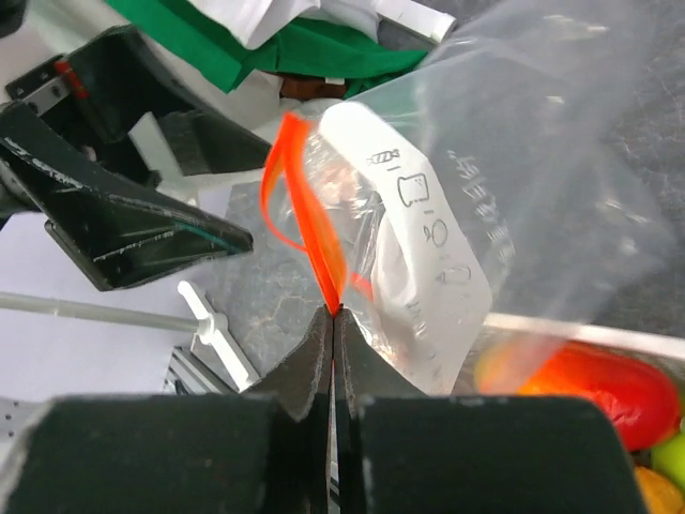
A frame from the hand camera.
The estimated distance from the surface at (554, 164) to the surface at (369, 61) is 24.7 centimeters.
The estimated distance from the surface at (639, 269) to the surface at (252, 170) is 28.8 centimeters.
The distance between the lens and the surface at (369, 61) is 48.7 centimeters.
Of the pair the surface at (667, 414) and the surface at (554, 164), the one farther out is the surface at (554, 164).
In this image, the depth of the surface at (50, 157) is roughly 18.1 centimeters.
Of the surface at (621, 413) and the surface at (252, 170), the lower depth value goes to the surface at (621, 413).
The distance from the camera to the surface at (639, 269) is 29.9 centimeters.
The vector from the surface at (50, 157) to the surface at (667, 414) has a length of 31.1 centimeters.
